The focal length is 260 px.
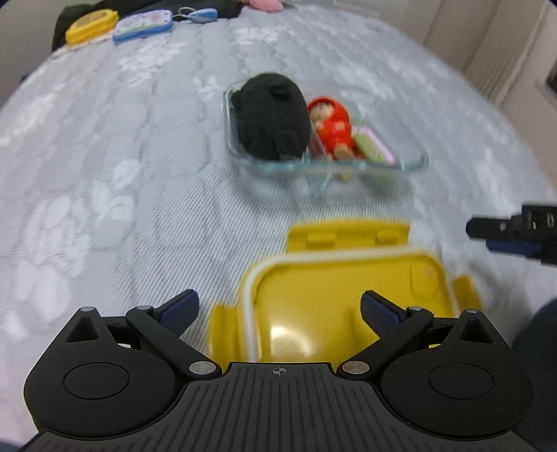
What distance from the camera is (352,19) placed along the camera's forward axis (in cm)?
79.6

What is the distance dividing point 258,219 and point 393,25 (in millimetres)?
1473

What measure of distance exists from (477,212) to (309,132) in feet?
0.84

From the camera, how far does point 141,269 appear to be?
0.18 metres

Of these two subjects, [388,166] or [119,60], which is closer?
[388,166]

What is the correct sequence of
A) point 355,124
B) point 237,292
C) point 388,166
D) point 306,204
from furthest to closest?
point 355,124 > point 306,204 > point 388,166 > point 237,292

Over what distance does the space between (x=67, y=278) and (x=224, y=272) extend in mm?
135

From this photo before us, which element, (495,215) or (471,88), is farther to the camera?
(471,88)

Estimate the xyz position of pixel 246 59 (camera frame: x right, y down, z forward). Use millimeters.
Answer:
(-58, -297, 384)

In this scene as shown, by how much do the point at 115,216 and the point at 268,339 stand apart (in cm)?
16.3

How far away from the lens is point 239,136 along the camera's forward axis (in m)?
0.21

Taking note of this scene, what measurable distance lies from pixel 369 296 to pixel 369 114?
30.8 centimetres

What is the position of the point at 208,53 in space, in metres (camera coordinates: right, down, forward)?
(-0.131, -0.322, 0.385)

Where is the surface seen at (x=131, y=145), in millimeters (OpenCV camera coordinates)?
(-160, -92, 240)

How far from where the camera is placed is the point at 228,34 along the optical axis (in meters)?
0.46

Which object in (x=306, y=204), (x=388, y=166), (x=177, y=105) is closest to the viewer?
(x=388, y=166)

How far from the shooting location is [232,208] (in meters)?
0.22

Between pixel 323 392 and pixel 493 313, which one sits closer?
pixel 323 392

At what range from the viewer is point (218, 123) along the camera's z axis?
27.7 centimetres

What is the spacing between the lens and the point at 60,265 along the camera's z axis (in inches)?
6.32

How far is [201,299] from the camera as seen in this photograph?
17.6 cm

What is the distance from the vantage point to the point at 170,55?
37.1cm

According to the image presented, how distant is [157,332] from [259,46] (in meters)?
0.54
